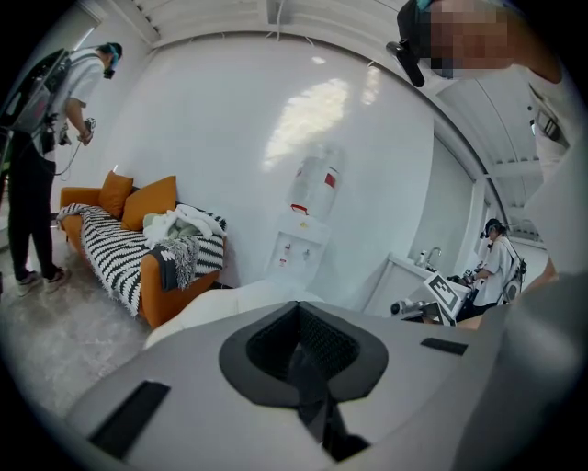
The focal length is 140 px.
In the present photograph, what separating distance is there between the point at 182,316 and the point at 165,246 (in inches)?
11.06

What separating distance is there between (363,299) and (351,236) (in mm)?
636

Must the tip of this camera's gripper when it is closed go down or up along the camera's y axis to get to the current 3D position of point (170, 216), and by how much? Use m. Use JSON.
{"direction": "up", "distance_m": 0.156}

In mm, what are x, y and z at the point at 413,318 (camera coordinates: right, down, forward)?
(142, 102, 121)

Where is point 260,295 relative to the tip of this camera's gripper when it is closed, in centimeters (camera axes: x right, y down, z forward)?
(-16.2, 21.9, 46.4)

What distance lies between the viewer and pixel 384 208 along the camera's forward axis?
1.048m

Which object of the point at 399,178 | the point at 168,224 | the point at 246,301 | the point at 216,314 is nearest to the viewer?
the point at 216,314

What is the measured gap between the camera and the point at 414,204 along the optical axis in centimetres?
106.0

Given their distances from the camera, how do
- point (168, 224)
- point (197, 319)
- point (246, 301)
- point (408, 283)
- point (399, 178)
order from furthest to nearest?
point (399, 178) > point (408, 283) > point (168, 224) > point (246, 301) > point (197, 319)

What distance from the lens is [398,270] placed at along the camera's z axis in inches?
38.64

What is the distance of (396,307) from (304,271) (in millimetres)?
605

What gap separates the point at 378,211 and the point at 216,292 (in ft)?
4.034

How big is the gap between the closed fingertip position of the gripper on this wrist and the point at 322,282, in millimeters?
1090

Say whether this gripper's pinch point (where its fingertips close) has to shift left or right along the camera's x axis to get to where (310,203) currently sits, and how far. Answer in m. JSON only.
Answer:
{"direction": "right", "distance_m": 0.079}

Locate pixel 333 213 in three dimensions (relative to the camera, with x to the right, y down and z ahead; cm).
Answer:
(28.7, -15.4, 103.2)

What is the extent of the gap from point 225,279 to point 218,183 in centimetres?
77.2

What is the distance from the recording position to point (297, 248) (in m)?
0.739

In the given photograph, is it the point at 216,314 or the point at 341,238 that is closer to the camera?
the point at 216,314

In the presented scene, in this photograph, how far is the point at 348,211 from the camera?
1.035 m

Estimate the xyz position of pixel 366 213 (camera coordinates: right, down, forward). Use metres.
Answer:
(0.571, -0.163, 1.046)

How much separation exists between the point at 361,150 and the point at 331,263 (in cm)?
95.9

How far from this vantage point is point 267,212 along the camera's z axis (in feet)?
3.287

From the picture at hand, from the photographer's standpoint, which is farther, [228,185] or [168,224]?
[228,185]

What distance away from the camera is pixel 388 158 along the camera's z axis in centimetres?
98.6

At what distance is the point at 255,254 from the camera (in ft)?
3.426

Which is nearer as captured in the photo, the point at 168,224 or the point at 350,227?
the point at 168,224

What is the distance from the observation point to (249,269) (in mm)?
1061
